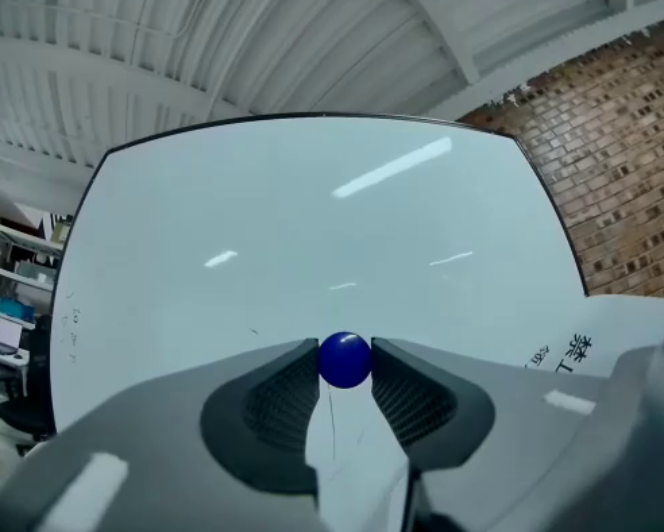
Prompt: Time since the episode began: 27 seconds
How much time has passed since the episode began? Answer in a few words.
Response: 27 seconds

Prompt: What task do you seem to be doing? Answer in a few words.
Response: Handling a round blue object at a whiteboard

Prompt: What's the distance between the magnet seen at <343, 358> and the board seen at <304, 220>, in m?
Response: 0.223

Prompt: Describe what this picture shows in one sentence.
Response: A gripper holds a round, shiny blue object in front of a mostly blank whiteboard, with a white ribbed ceiling above and a brick wall to the right.

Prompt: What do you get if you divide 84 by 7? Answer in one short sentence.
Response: 84 divided by 7 is 12.

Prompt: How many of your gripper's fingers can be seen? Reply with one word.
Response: Two

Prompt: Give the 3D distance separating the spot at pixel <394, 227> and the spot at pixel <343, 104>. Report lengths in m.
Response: 1.662

